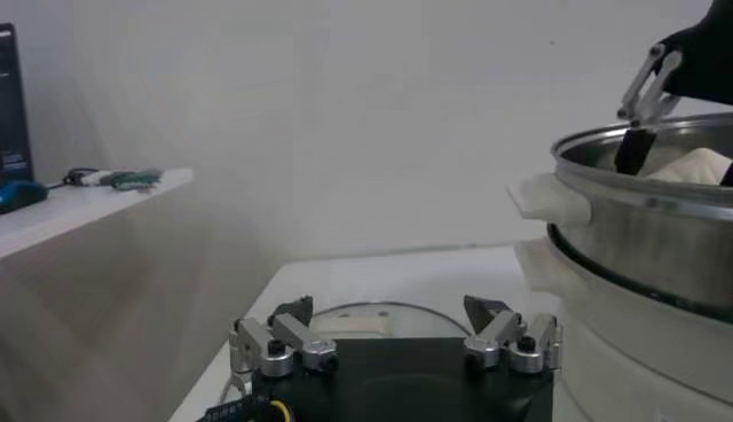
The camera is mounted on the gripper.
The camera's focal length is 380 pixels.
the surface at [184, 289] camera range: 76.7 cm
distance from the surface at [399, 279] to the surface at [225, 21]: 49.9 cm
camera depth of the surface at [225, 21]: 60.2 cm
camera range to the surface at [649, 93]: 26.5 cm
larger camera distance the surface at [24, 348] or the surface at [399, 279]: The surface at [24, 348]
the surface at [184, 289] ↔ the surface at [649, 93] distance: 80.3 cm
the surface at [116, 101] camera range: 66.2 cm
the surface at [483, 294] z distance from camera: 52.6 cm
